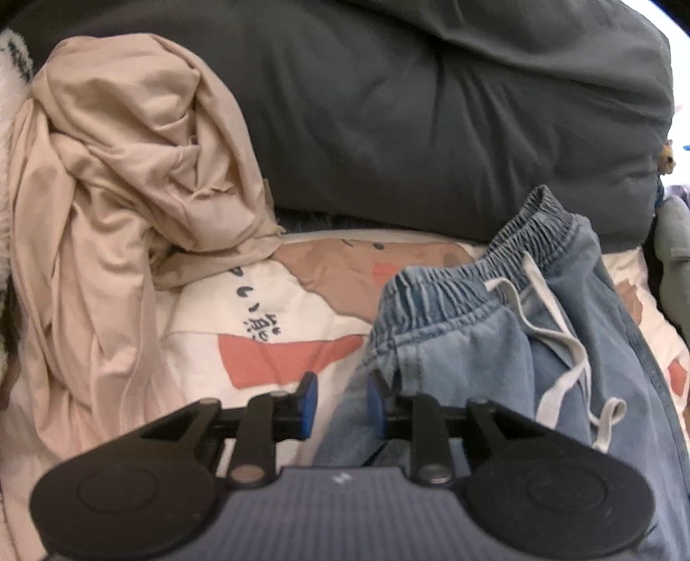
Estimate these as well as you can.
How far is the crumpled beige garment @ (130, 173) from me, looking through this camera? 116 mm
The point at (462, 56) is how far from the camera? 201 mm
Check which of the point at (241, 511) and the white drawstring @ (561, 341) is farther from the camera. The white drawstring @ (561, 341)
